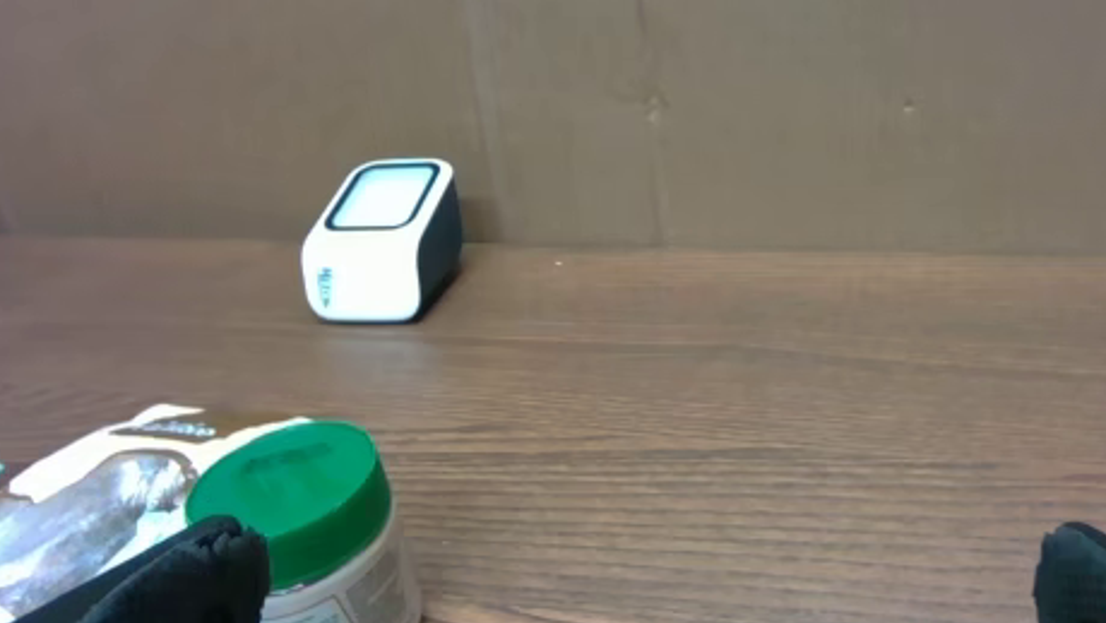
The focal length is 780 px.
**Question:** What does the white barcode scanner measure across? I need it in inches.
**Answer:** 4.4 inches

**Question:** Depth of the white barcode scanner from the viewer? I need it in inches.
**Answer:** 21.6 inches

